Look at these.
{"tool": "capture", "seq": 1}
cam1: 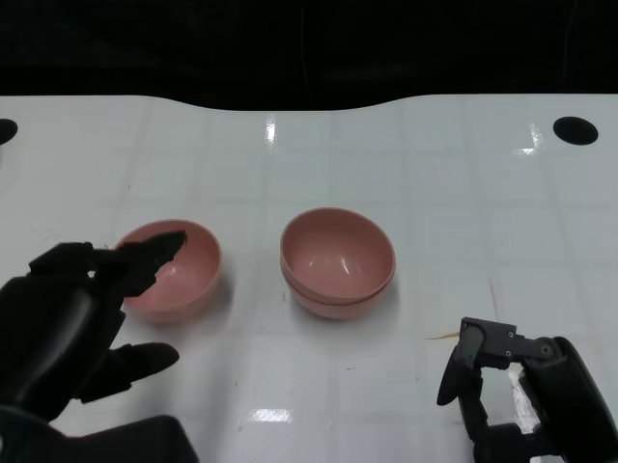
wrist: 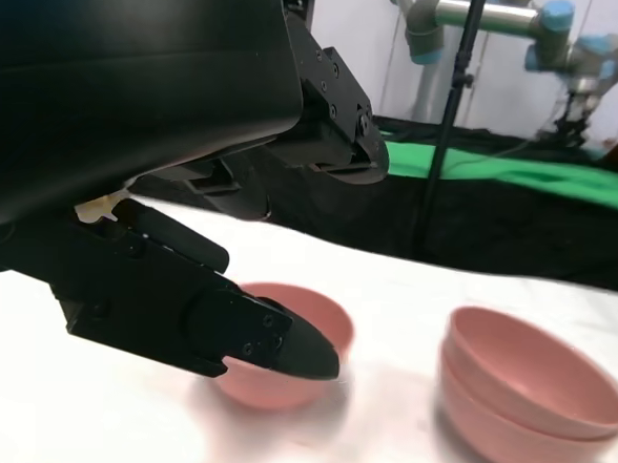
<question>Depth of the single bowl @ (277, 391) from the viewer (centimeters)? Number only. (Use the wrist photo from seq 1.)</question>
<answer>26.1</answer>
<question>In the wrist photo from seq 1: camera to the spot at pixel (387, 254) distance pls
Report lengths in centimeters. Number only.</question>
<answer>88.8</answer>
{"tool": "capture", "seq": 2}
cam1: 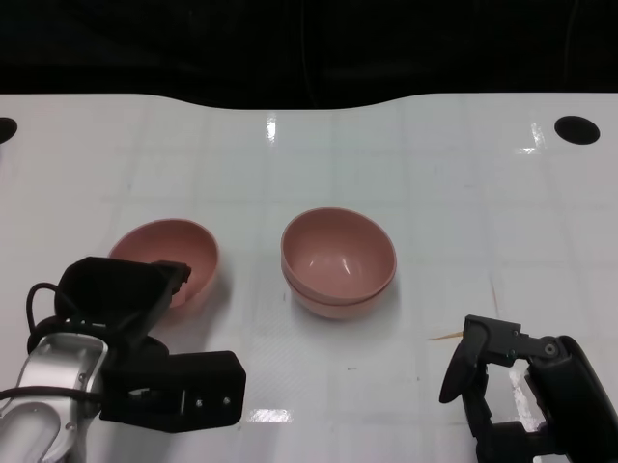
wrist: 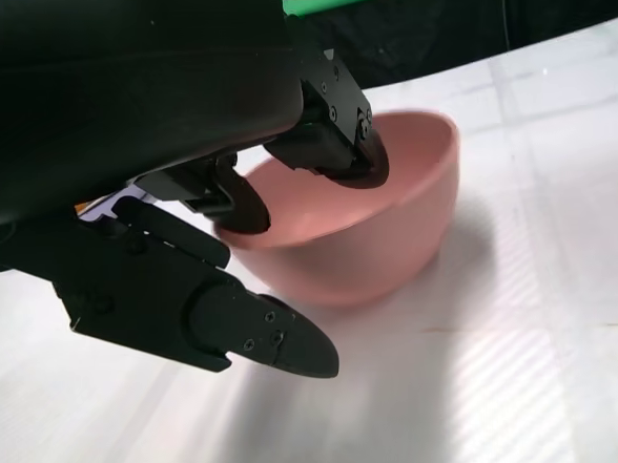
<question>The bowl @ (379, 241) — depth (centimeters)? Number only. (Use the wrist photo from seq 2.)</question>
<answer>14.4</answer>
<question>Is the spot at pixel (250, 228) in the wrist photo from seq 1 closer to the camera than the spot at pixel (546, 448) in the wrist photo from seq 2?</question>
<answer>No.</answer>
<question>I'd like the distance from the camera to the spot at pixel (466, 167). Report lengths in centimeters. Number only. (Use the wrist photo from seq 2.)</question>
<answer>26.0</answer>
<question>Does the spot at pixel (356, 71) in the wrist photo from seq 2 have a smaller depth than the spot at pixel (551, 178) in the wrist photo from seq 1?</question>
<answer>Yes.</answer>
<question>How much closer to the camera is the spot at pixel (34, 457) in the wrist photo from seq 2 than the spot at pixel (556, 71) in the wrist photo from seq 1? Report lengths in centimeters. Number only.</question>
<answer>96.9</answer>
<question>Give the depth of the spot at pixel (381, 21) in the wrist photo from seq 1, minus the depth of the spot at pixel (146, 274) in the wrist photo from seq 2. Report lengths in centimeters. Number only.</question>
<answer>178.5</answer>
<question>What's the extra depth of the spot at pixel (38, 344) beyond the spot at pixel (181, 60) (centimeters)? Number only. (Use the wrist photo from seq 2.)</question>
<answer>22.2</answer>
